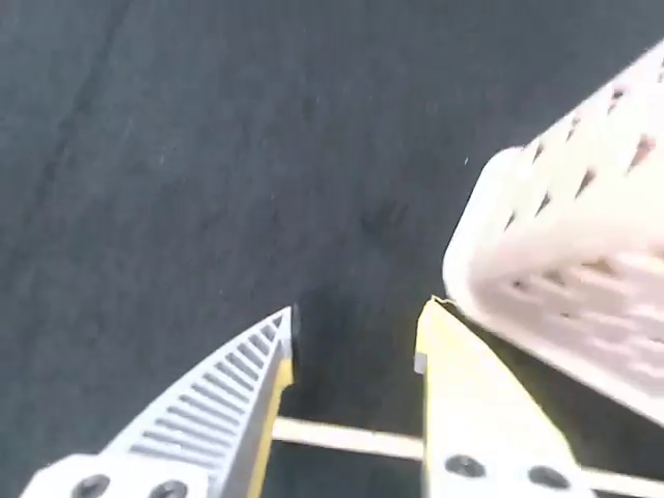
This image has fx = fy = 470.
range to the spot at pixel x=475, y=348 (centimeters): 11.0
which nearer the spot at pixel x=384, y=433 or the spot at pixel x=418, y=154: spot at pixel x=384, y=433
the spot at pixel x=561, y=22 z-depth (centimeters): 20.4
